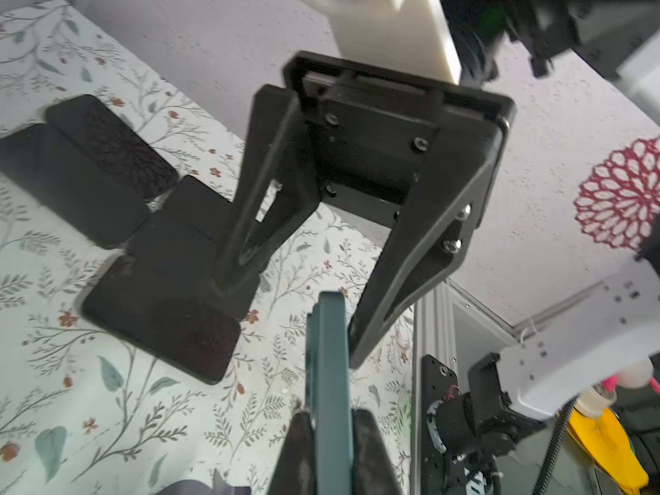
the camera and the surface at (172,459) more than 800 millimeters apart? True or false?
False.
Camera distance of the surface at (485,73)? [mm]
About 199 millimeters.
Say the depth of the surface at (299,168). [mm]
About 174 millimeters.
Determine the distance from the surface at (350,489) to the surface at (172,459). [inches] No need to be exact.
About 13 inches.
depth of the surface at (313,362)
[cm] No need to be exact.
About 10 centimeters.
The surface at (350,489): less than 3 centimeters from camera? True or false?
False.
